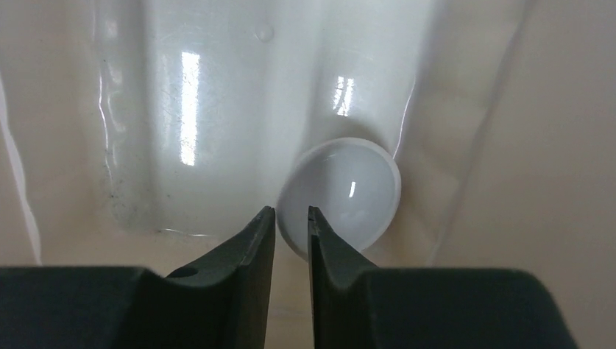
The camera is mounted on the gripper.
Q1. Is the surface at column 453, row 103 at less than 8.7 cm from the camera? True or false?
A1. false

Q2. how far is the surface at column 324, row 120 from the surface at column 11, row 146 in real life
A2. about 12.9 cm

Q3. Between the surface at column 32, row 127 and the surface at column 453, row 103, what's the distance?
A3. about 17.2 cm

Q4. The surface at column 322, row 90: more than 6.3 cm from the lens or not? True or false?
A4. true

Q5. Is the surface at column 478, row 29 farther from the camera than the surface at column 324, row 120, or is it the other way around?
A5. the surface at column 324, row 120

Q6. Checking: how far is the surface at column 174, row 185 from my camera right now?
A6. about 17.3 cm

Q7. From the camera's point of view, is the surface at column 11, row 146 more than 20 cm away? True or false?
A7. false

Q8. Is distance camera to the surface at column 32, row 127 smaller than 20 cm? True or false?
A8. true

